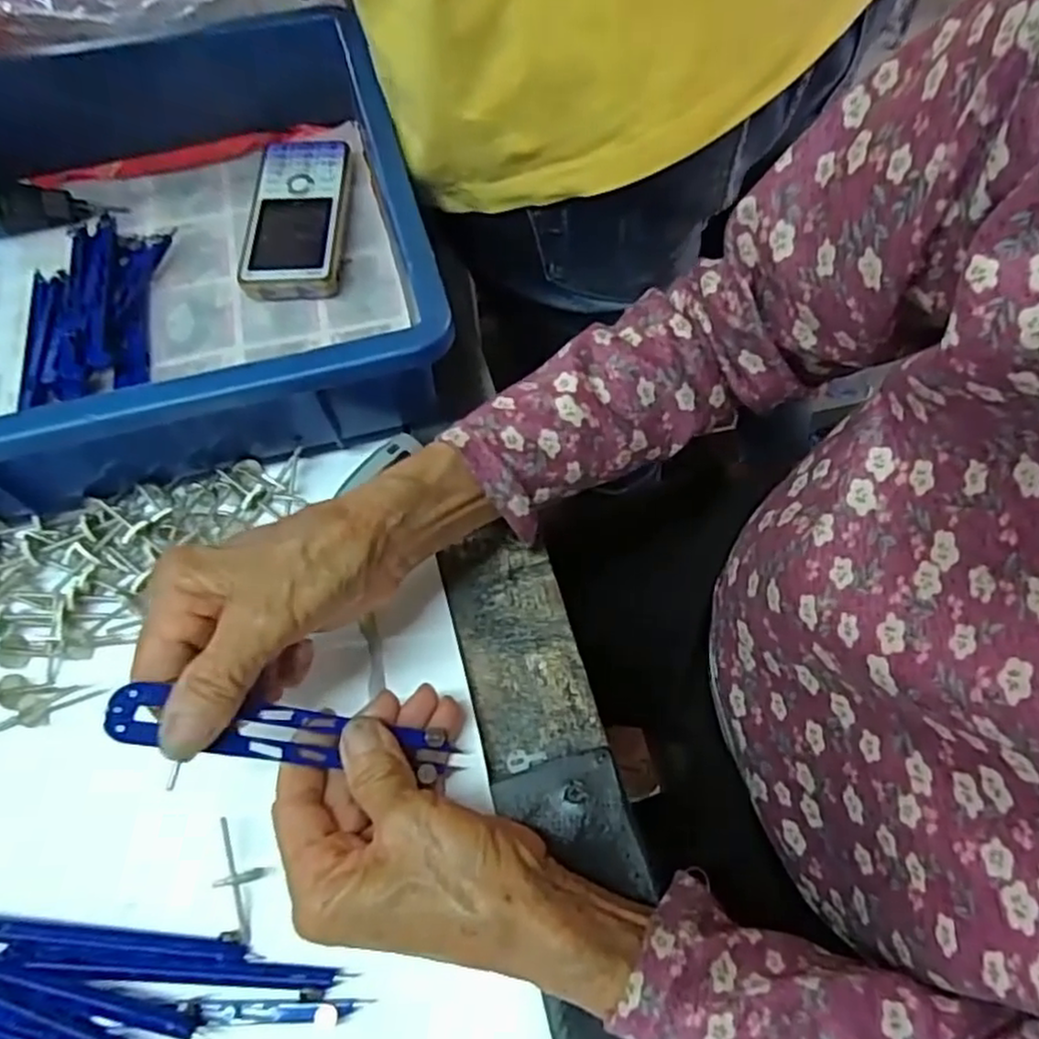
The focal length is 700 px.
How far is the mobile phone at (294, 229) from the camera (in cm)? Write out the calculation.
Edge pixels: (306, 140), (286, 300)
Actual size parallel to the image plane ≈ 10.1 cm
Size in the image = sqrt((306 - 286)^2 + (300 - 140)^2) = 161 px
Depth = focal length * actual size / size in the image = 700 * 10.1 / 161 = 43.9 cm
